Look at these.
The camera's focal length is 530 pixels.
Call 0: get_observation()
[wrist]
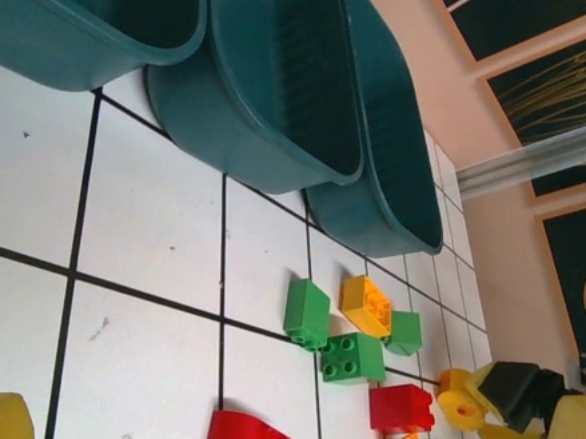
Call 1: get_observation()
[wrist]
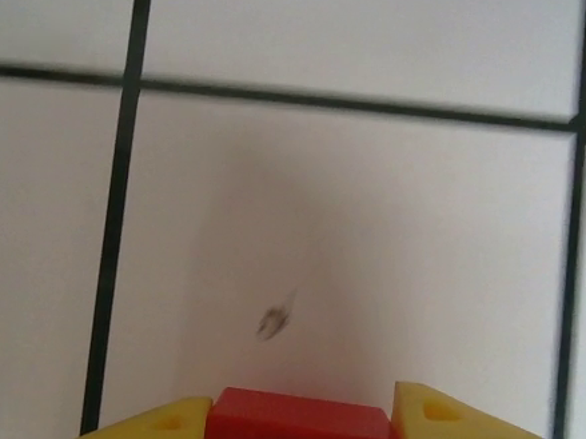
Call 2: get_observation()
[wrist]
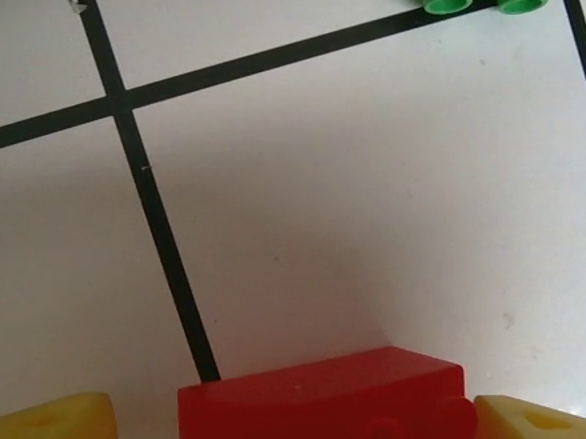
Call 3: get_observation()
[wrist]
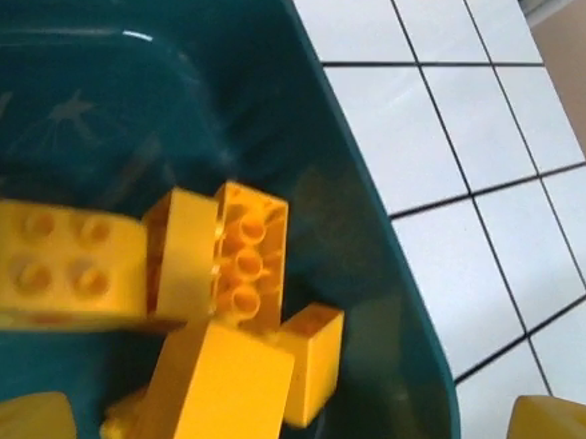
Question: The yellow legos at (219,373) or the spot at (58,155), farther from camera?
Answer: The spot at (58,155) is the farther one.

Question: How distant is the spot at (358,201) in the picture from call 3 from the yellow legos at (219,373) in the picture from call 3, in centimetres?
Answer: 9cm

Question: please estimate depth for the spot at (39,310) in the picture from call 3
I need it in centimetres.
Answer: 15cm from the camera.

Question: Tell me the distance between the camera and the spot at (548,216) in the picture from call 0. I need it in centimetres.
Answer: Estimated at 86cm.

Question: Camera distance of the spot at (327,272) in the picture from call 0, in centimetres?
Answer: I'd estimate 43cm.

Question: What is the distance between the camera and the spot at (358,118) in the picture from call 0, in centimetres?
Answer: Approximately 39cm.

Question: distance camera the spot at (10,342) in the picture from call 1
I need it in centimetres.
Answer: 11cm.

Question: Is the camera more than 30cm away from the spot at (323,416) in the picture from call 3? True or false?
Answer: False.

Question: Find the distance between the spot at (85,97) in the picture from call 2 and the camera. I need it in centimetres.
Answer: The spot at (85,97) in the picture from call 2 sits about 10cm away.

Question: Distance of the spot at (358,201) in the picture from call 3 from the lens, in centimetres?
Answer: About 21cm from the camera.

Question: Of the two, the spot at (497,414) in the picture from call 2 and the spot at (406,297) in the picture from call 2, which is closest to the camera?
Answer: Looks like the spot at (497,414) in the picture from call 2.

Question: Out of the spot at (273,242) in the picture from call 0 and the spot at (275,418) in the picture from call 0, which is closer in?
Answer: The spot at (275,418) in the picture from call 0 is closer.

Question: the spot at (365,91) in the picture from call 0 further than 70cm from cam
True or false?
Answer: False.

